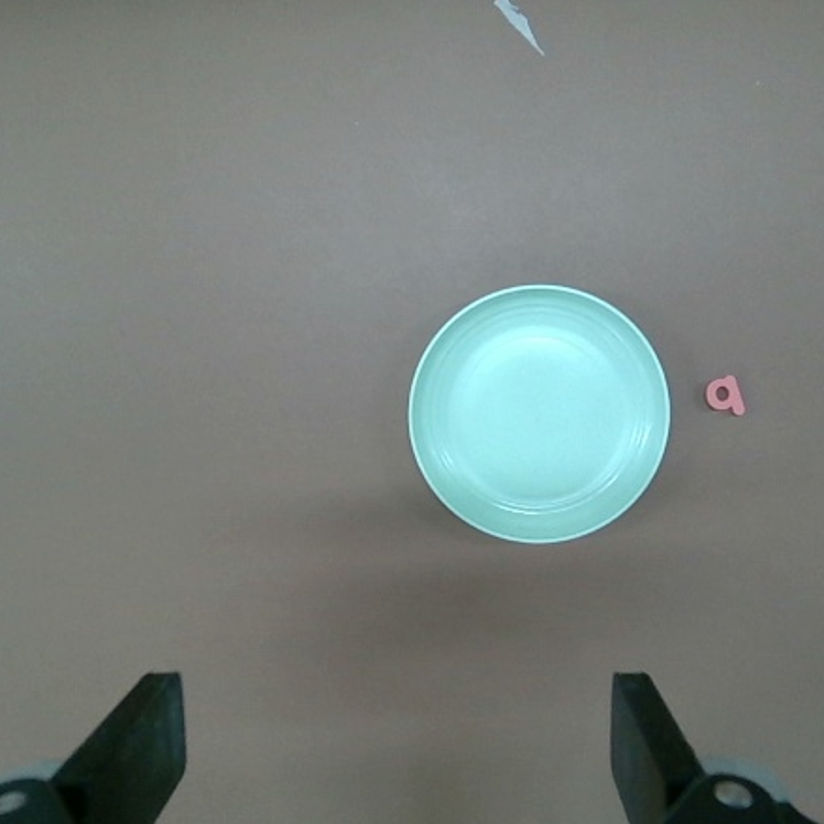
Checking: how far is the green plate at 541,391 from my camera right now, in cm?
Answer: Looks like 56.5 cm.
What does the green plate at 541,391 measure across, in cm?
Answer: 19.5 cm wide.
